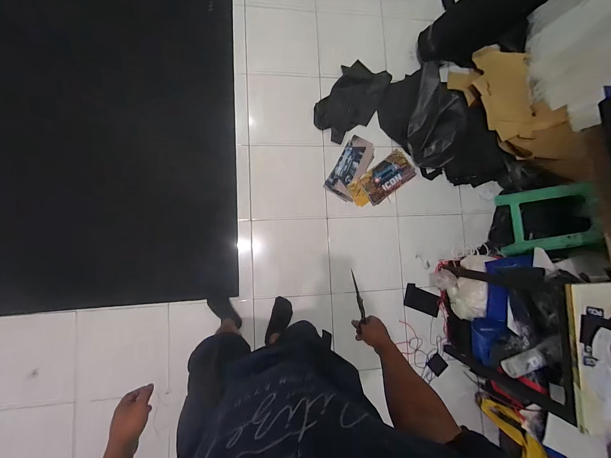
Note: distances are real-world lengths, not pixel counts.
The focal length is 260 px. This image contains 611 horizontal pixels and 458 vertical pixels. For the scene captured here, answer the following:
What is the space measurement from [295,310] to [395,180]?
0.895m

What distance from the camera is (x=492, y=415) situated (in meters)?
1.293

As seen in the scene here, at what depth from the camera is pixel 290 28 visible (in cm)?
144.4

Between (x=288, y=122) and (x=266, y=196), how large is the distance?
42.2 centimetres

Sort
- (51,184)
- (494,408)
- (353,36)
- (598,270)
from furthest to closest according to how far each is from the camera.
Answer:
1. (51,184)
2. (353,36)
3. (494,408)
4. (598,270)

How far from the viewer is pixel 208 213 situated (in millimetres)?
1355

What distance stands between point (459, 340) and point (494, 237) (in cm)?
62.9

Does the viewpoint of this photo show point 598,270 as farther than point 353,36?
No

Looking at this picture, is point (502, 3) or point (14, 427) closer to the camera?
point (14, 427)

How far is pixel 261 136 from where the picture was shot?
1372 millimetres

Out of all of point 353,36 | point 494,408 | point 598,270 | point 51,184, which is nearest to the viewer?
point 598,270

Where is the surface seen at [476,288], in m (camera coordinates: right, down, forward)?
(0.824, 0.287, 1.237)

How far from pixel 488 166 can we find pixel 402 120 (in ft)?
1.879

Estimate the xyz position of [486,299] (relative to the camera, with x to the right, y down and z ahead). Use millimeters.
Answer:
(851, 330, 1208)

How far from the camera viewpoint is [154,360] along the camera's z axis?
47.36 inches

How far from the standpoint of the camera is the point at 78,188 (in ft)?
5.468

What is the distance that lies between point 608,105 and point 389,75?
34.95 inches

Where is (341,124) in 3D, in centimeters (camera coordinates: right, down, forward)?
(20.1, -57.6, 141.2)

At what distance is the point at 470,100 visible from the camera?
57.86 inches

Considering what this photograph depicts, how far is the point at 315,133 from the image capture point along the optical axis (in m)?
1.399

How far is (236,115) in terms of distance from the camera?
1.353 m

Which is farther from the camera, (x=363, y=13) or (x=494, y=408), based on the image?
(x=363, y=13)

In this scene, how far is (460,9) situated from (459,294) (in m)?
1.426
